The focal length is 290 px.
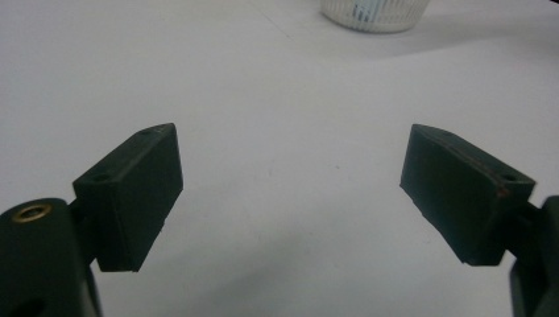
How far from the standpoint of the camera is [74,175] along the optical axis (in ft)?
0.486

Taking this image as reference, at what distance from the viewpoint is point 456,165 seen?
0.078 metres

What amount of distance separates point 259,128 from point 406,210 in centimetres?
10.2

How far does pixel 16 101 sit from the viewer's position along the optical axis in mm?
181

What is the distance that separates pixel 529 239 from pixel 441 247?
0.291ft

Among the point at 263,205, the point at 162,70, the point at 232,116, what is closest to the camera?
the point at 263,205

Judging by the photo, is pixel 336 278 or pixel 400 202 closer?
pixel 336 278

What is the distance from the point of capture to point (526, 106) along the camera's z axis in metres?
0.248

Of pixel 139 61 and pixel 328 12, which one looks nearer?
pixel 139 61

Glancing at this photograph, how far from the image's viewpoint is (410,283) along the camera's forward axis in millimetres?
128

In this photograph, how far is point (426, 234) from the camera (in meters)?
0.147

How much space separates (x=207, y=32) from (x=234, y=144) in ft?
0.526

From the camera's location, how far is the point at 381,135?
19.9cm

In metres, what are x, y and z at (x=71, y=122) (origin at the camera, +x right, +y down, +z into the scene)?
(-0.127, -0.022, 0.174)

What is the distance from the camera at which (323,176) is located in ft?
0.547

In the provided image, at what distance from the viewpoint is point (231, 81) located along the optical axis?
0.225 meters

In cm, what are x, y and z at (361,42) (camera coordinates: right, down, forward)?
(8.8, -12.1, 30.0)

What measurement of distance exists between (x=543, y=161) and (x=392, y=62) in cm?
14.4

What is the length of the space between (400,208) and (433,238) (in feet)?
0.071

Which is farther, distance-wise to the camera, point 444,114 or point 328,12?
point 328,12

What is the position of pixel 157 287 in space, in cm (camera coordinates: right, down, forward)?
(-4.9, 5.2, 11.5)

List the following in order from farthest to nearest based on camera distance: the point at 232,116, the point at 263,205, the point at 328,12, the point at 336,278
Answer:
1. the point at 328,12
2. the point at 232,116
3. the point at 263,205
4. the point at 336,278
